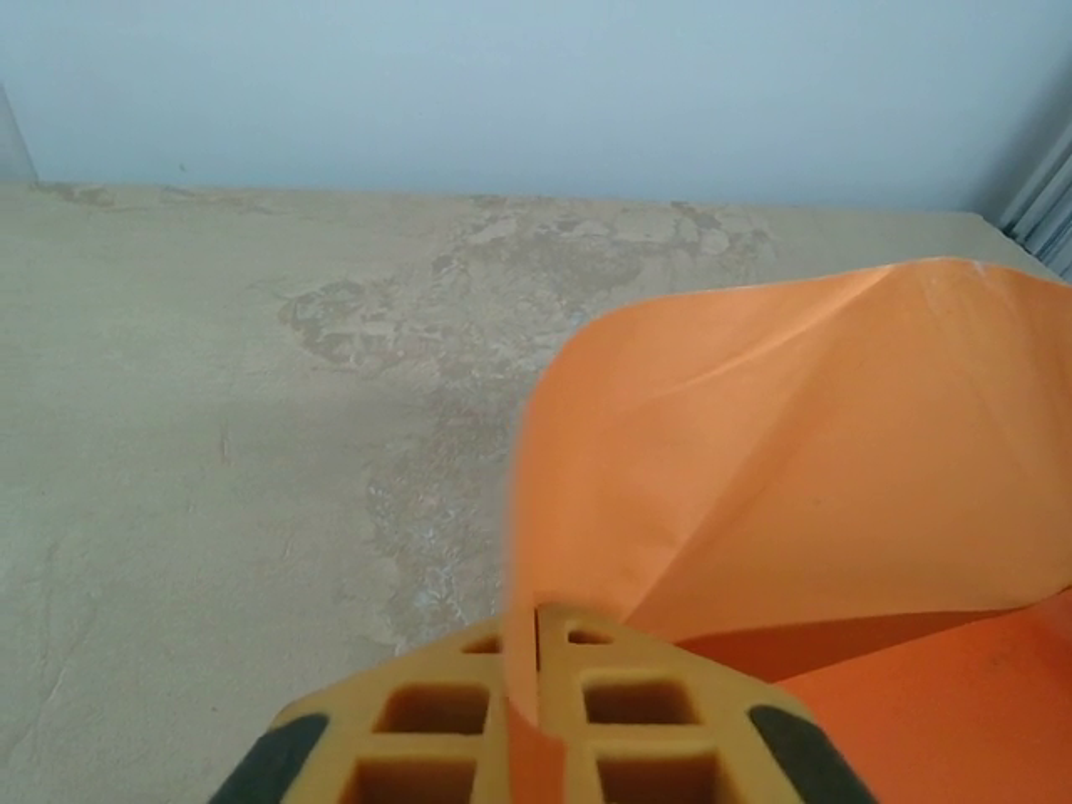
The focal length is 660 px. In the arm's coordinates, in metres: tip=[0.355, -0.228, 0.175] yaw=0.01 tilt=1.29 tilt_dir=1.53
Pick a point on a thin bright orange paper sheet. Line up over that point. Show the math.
Thin bright orange paper sheet: at (794, 478)
Where the gripper would land: below the image
Offset right in the image: about 0.036 m
Offset up in the image: about 0.019 m
Image right, in the arm's axes = (cos(yaw), sin(yaw)) = (cos(0.01), sin(0.01)) = (1.000, 0.010)
Image up, in the arm's axes = (-sin(yaw), cos(yaw)) = (-0.010, 1.000)
Move = offset right * image right + offset up * image up = 0.036 * (1.000, 0.010) + 0.019 * (-0.010, 1.000) = (0.036, 0.019) m
Goal = tip + move = (0.355, -0.228) + (0.036, 0.019) = (0.391, -0.209) m
Distance to move = sqrt(0.036^2 + 0.019^2) = 0.041 m
Lined up to begin with (within 0.02 m)? 0.041 >= 0.02, so no
